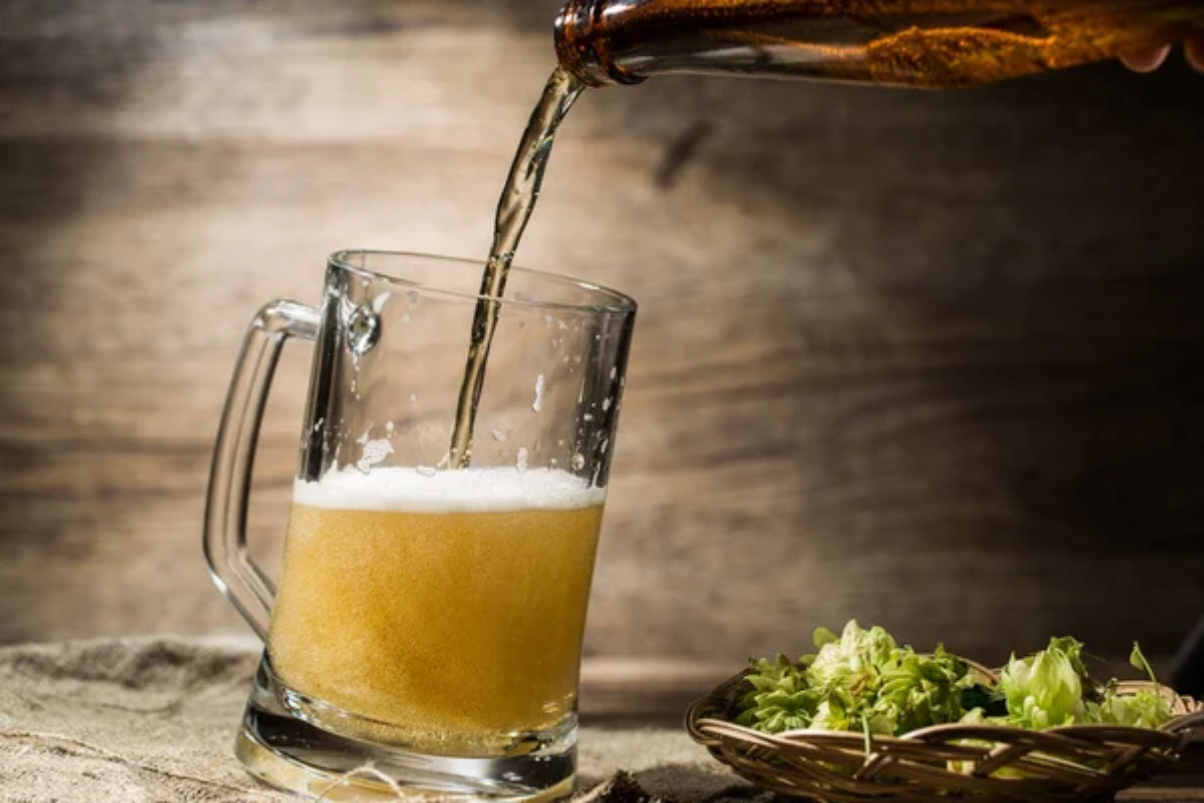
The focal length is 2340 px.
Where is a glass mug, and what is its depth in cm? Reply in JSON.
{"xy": [426, 537], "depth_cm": 62.2}
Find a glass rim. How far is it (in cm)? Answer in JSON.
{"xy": [508, 302], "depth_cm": 62.9}
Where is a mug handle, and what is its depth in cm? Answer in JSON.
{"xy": [241, 462], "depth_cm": 69.3}
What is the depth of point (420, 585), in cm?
62.4
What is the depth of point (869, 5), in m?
0.626
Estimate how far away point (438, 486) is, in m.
0.623
